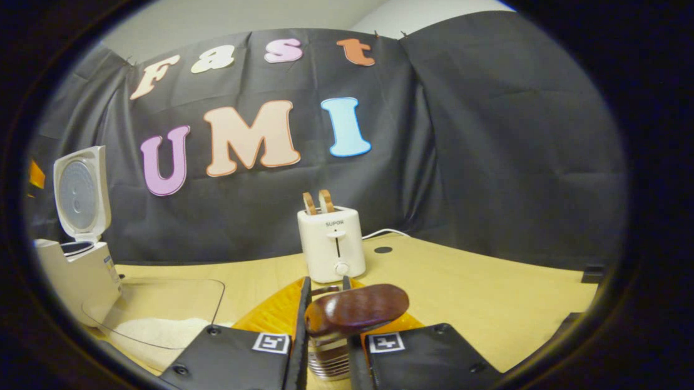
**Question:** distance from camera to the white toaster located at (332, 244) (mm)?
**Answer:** 375 millimetres.

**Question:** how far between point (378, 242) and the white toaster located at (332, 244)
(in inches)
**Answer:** 13.3 inches.

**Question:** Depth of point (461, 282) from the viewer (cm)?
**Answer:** 31.3 centimetres.

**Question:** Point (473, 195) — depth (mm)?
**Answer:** 771 millimetres.

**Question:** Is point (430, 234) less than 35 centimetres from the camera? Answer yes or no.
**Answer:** No.

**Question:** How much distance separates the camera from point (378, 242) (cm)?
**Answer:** 67.4 centimetres.

